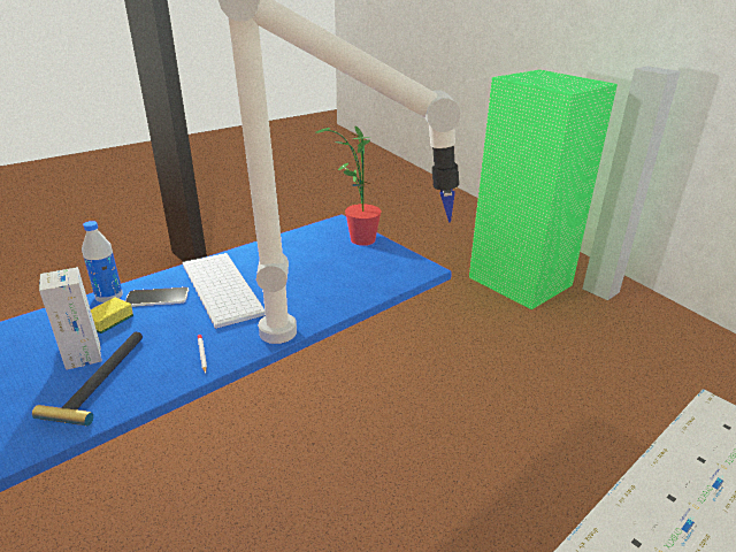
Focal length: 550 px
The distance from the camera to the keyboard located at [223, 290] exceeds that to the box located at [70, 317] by 0.31 metres.
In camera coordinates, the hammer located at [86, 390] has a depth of 1.17 metres.
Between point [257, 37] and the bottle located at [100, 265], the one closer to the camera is point [257, 37].
